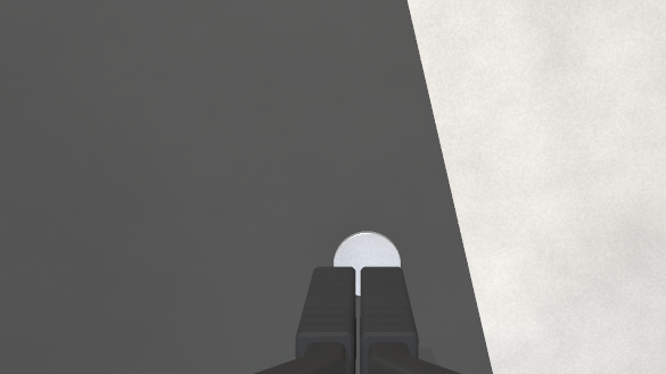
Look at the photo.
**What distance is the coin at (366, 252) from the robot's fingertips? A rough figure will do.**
Distance is 3 centimeters.

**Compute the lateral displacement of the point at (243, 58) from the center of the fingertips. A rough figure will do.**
Should be 3 centimeters left.

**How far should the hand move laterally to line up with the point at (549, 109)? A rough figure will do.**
6 centimeters right, more or less.

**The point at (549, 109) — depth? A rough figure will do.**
The depth is 11 centimeters.

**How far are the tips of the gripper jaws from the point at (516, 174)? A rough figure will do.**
My estimate: 6 centimeters.

